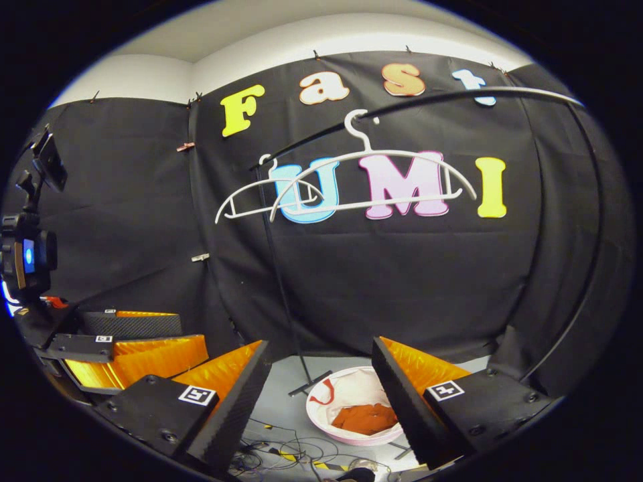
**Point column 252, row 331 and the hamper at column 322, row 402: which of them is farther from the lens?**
My answer is point column 252, row 331.

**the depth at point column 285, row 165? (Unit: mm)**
About 870 mm.

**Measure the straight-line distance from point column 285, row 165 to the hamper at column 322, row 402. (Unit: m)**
It comes to 1.066 m.

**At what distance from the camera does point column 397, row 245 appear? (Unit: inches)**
Looks like 34.0 in.

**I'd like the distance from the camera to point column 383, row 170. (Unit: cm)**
Around 78.9 cm.

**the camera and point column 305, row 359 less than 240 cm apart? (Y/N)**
Y

